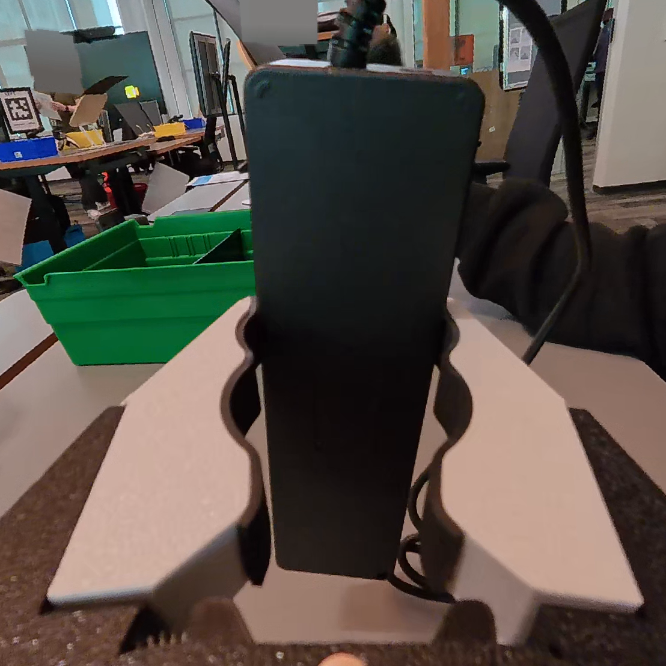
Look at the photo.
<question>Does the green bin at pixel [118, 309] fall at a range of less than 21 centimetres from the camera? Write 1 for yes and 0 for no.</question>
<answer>0</answer>
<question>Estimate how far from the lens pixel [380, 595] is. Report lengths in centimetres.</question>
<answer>Roughly 23.1 centimetres</answer>
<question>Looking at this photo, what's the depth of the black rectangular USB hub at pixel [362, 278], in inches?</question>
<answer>Roughly 4.5 inches</answer>
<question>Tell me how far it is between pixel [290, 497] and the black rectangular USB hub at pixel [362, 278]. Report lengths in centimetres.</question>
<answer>Roughly 7.7 centimetres</answer>
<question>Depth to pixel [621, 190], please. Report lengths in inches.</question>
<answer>Roughly 153.5 inches</answer>
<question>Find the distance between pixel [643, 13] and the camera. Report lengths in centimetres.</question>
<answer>Roughly 329.5 centimetres</answer>
